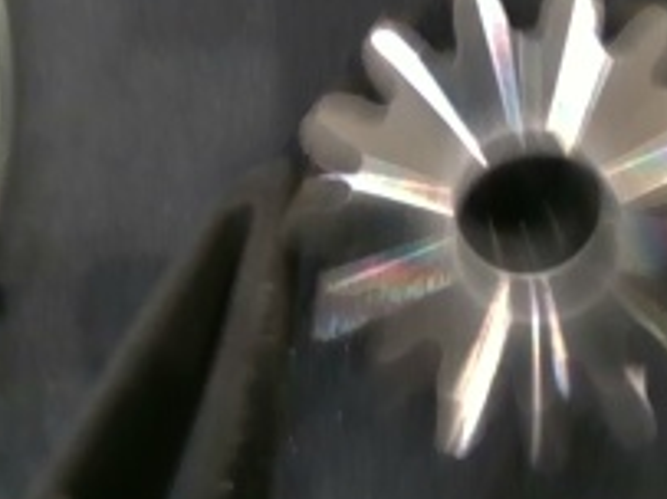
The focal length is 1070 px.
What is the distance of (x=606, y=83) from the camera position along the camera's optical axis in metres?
0.102

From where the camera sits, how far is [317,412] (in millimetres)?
155

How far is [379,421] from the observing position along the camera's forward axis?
0.155m

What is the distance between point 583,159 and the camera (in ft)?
0.340

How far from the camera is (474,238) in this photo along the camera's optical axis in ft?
0.369

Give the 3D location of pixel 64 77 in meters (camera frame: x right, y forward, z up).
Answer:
(-0.035, 0.143, 0.023)

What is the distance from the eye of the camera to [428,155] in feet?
0.342

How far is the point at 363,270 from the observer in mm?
108

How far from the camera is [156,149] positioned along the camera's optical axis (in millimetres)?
145

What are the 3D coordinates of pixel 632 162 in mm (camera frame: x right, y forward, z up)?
(29, 102, 8)

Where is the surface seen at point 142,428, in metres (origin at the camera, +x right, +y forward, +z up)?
(-0.015, 0.089, -0.015)

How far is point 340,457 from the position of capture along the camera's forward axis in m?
0.158

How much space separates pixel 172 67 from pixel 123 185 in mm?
18

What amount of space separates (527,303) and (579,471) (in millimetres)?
58

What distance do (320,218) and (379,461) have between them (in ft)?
0.200

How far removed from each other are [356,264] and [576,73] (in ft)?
0.095
